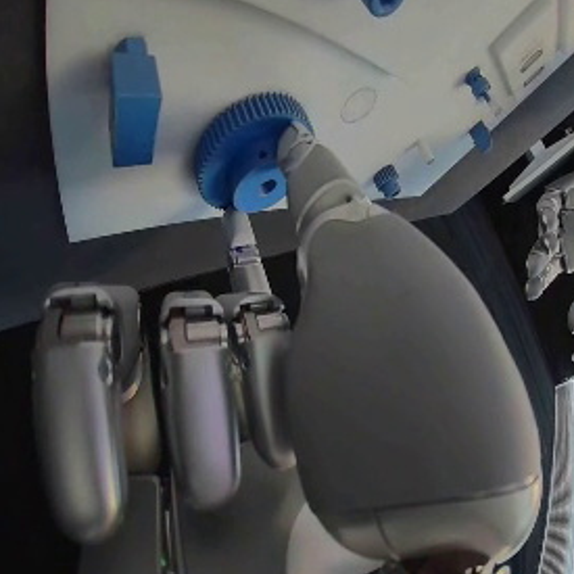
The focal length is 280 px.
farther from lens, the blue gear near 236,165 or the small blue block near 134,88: The blue gear
